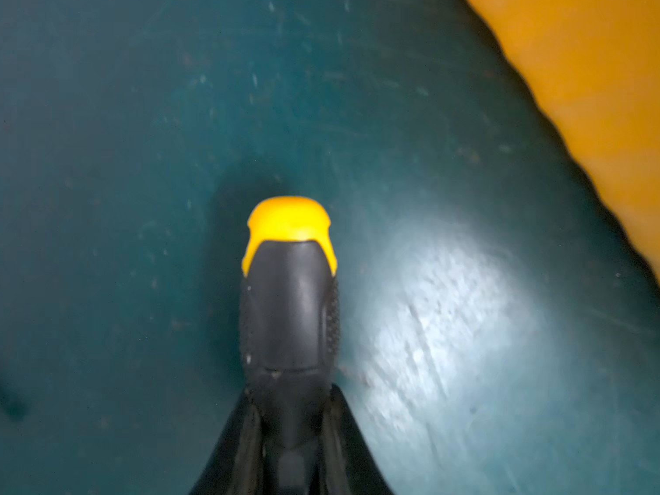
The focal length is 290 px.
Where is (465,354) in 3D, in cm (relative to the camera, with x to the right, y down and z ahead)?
(4.3, 3.2, 10.4)

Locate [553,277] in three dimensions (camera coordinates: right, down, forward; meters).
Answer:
(0.069, 0.009, 0.102)

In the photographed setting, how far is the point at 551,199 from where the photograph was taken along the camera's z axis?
0.10 m

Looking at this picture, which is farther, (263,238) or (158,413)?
(158,413)

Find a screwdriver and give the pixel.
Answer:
[289,299]

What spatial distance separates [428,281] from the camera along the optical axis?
0.322ft

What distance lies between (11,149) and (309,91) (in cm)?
9.1

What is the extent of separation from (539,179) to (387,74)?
2.15 inches

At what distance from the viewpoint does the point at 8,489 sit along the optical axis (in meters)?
0.09

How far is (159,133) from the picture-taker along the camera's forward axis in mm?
81

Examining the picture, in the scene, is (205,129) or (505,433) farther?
(505,433)

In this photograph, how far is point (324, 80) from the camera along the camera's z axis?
85mm

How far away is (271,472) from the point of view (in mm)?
72

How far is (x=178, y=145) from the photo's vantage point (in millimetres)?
82

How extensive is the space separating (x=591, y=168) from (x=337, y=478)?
0.318 ft

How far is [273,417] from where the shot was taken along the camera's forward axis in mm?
70

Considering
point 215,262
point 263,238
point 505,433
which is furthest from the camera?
point 505,433

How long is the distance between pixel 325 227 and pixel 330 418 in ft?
0.15
